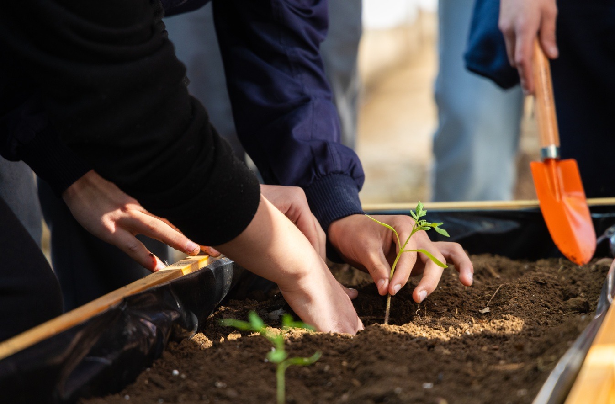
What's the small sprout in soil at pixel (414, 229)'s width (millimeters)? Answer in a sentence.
It's about 87 mm across.
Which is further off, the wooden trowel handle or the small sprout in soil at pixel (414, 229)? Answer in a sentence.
I'd go with the wooden trowel handle.
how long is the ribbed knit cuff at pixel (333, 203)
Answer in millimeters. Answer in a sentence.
It's about 95 mm long.
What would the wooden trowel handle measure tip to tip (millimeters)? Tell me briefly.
Best guess, 136 mm.
